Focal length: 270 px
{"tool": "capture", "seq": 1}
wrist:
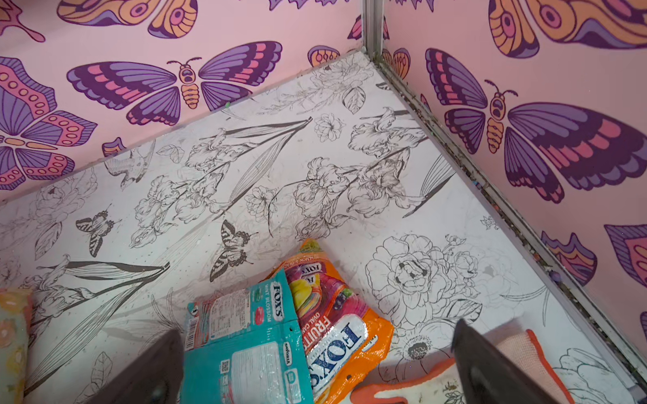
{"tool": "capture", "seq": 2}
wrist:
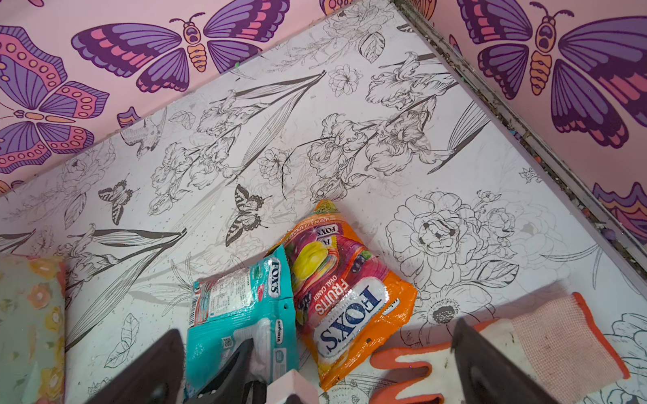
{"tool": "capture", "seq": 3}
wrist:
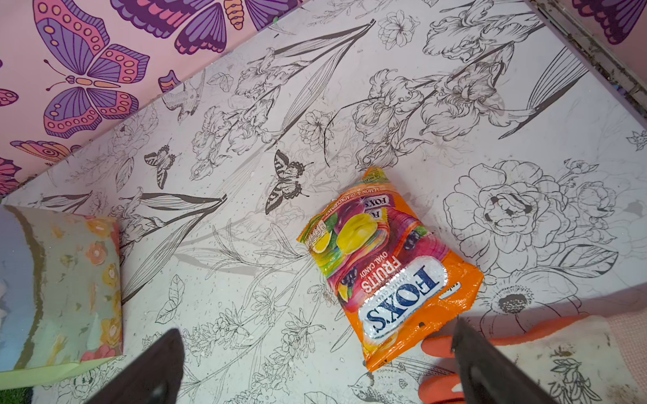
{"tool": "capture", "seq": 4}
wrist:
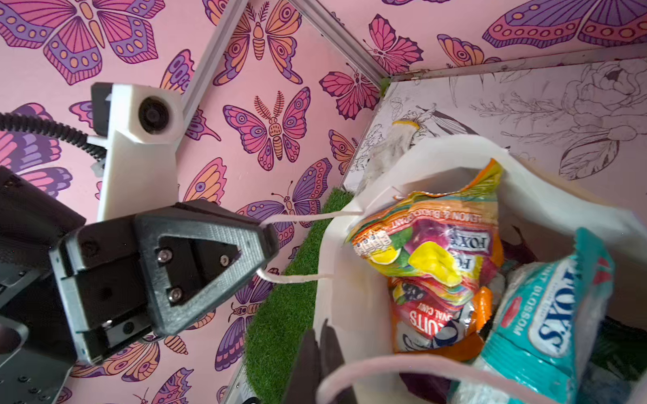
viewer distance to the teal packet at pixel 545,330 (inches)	6
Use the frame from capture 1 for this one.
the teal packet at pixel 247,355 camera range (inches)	12
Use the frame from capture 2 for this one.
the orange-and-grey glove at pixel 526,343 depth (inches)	10
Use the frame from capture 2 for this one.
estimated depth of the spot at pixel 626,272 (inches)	11
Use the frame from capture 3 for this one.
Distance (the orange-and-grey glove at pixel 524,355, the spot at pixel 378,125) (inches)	10
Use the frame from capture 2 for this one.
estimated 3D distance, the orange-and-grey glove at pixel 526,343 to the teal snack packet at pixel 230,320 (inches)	11
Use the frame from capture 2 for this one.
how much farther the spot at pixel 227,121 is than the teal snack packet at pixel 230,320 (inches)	8
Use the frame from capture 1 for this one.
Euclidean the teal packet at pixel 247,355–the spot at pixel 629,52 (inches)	17
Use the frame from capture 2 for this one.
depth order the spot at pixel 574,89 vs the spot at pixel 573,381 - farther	spot at pixel 574,89
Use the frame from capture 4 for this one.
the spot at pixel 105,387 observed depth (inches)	24
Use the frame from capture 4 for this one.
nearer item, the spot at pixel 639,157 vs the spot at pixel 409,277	spot at pixel 409,277
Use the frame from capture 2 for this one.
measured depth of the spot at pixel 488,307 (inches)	12
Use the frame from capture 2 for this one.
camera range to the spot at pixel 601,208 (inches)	13
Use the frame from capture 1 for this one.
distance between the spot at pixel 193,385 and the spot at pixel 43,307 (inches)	12
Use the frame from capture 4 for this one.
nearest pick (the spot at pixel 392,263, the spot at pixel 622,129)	spot at pixel 392,263
